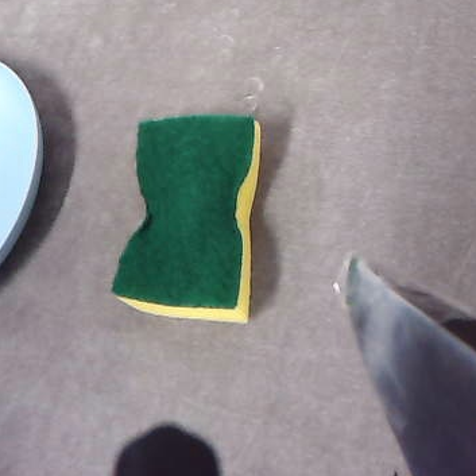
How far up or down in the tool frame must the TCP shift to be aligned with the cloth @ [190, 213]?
2.6 inches down
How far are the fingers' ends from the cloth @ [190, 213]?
approximately 6.7 inches
